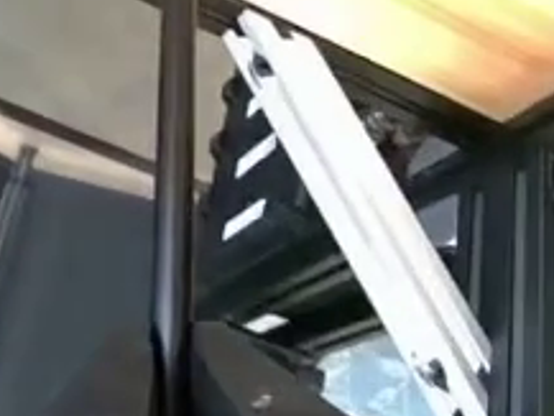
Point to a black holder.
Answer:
(172,133)

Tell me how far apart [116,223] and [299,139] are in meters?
1.83

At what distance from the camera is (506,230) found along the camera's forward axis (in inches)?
12.04

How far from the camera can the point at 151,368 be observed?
8.8 centimetres

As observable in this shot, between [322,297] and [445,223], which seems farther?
[322,297]

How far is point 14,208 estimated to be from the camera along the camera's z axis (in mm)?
1925

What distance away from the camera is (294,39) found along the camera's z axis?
29.3cm

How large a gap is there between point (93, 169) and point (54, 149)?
0.11 metres

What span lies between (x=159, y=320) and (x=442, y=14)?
20.7cm

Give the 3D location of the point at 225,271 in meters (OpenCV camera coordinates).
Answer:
(-0.031, 0.036, 0.476)

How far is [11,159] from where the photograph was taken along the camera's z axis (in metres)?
1.96

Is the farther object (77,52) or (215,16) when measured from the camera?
(77,52)

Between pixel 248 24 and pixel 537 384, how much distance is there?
147 mm

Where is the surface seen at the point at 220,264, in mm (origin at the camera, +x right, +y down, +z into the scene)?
(-34, 32, 479)

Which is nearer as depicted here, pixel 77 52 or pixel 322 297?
pixel 322 297

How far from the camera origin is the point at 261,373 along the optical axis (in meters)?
0.09

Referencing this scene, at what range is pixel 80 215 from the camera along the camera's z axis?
202.4 cm

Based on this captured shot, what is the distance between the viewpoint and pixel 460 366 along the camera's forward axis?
27.9 cm
